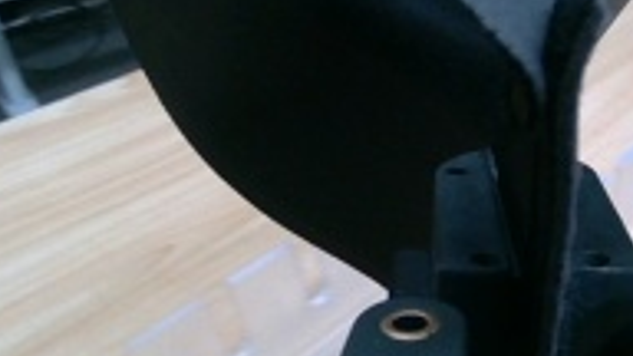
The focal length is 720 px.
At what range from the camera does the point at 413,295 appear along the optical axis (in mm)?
85

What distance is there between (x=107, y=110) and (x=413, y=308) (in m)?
0.437

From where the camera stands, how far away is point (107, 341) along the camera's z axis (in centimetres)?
33.4

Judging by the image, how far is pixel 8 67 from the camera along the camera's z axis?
1555 millimetres

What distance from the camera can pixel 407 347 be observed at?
0.226 feet

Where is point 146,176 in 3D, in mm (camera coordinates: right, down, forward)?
(-93, -1, 426)

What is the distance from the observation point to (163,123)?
0.467 meters

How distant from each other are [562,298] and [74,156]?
0.413 meters

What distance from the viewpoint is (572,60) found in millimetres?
62

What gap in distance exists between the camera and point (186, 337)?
257 millimetres

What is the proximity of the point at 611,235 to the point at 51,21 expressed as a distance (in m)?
1.910

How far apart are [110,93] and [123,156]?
0.249ft

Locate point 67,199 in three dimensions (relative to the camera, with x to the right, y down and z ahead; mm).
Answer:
(-132, 12, 417)

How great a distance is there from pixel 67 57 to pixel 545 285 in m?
1.847

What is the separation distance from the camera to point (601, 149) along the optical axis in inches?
15.76

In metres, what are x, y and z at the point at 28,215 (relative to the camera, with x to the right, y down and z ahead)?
(-0.149, 0.020, 0.409)

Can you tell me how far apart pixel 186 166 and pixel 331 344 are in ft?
0.529

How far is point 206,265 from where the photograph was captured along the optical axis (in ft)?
1.192
